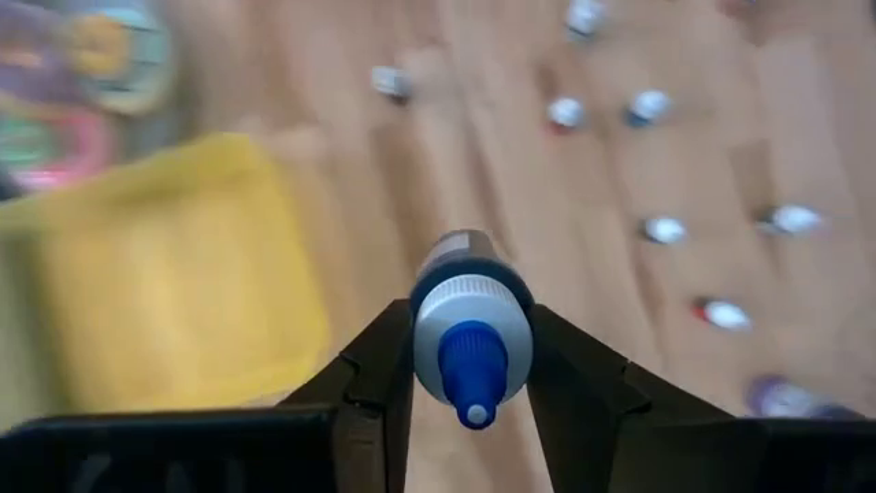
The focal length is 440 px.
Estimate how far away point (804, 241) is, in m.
0.341
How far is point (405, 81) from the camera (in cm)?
36.2
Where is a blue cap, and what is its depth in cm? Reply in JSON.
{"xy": [472, 355], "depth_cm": 8.2}
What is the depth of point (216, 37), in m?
0.374
